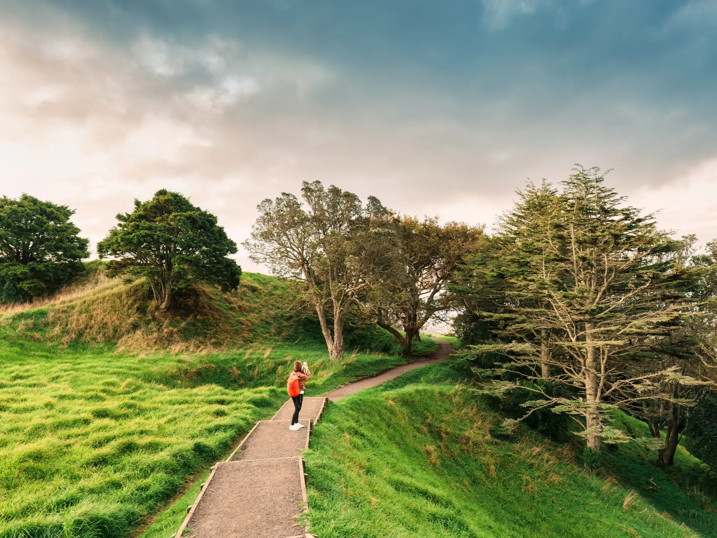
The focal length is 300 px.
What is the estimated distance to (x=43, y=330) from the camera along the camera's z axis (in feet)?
59.9

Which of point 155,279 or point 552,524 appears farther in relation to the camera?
point 155,279

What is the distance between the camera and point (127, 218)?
2422cm

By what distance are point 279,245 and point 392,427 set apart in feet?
49.1

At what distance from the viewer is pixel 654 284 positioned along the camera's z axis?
53.4 ft

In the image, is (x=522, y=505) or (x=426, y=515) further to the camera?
(x=522, y=505)

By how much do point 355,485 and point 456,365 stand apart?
21.1 m

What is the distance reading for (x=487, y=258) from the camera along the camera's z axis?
26.3 metres

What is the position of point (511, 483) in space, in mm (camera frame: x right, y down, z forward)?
(6955, 9708, 13500)

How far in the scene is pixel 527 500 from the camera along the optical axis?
41.9 feet

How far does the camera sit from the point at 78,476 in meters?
6.57

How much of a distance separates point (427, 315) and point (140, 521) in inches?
1020

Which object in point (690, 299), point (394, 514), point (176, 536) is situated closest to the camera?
point (176, 536)

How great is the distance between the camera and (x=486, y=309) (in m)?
27.4

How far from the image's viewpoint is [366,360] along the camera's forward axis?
77.4 feet

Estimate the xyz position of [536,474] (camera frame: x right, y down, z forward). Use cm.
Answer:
(875, 1009, 1460)

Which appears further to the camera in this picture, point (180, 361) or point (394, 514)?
point (180, 361)

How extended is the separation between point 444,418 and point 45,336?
939 inches

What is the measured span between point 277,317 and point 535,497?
79.5ft

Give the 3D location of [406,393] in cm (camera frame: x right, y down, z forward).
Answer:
(269, 697, 1670)

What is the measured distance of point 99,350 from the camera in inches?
713

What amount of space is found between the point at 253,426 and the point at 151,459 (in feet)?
13.1

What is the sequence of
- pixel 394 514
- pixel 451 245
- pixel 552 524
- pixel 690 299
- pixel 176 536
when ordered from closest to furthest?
1. pixel 176 536
2. pixel 394 514
3. pixel 552 524
4. pixel 690 299
5. pixel 451 245
